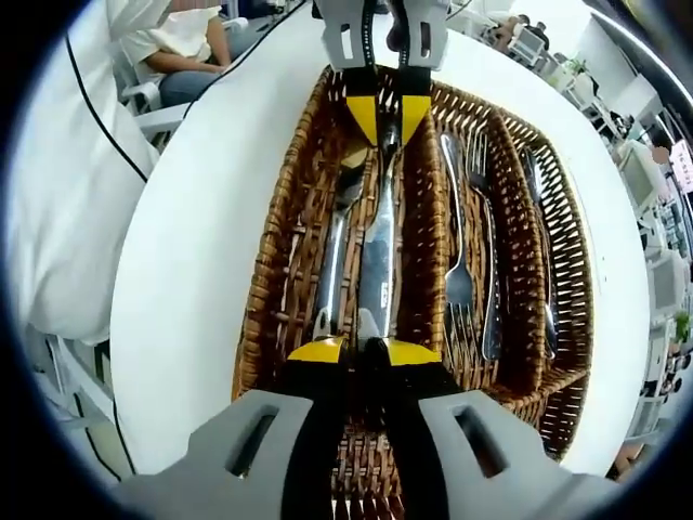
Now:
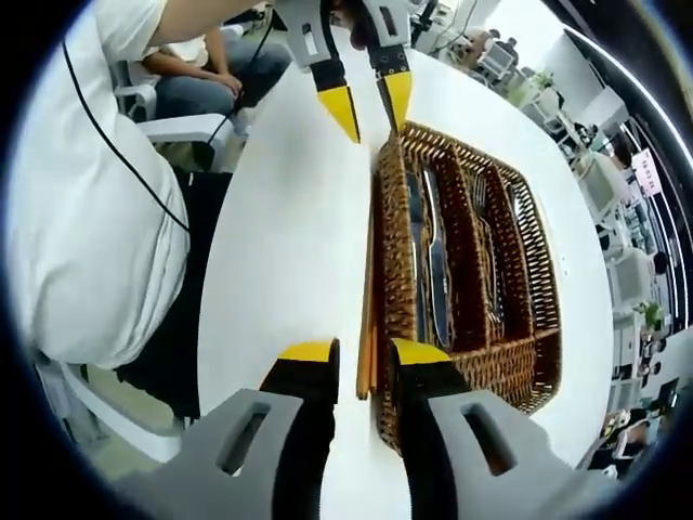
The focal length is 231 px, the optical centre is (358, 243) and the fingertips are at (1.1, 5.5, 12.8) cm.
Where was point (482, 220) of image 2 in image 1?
[478, 193]
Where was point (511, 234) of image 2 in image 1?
[523, 214]
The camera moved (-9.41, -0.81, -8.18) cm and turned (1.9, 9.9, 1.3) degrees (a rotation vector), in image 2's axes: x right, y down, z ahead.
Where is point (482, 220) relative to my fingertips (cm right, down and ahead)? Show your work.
In image 1: (478, 193)
Lens distortion: too large to triangulate
Depth ~ 27.5 cm
Right of the camera ~ 16.6 cm
Down from the camera ~ -3.1 cm
From the fingertips = (right, down, depth) - fingertips = (16.6, -3.1, 27.5) - (1.1, 5.5, 12.8) = (15.5, -8.6, 14.7) cm
Between the fingers? no
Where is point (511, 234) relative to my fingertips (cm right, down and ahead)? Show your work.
In image 1: (523, 214)
Lens distortion: too large to triangulate
Depth ~ 24.3 cm
Right of the camera ~ 19.3 cm
Down from the camera ~ -1.2 cm
From the fingertips = (right, down, depth) - fingertips = (19.3, -1.2, 24.3) - (1.1, 5.5, 12.8) = (18.2, -6.7, 11.5) cm
Between the fingers? no
